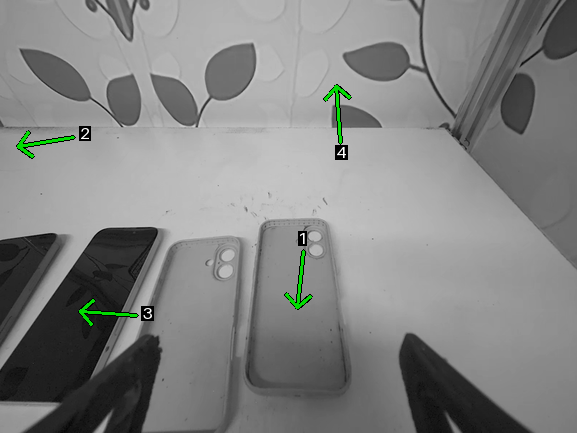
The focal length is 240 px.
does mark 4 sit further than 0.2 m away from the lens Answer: Yes
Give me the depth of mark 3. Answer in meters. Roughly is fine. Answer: Estimated at 0.20 m.
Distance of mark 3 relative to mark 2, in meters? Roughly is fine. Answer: 0.42 m or so.
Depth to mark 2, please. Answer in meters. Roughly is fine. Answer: 0.41 m.
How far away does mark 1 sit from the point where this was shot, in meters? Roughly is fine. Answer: Looks like 0.20 m.
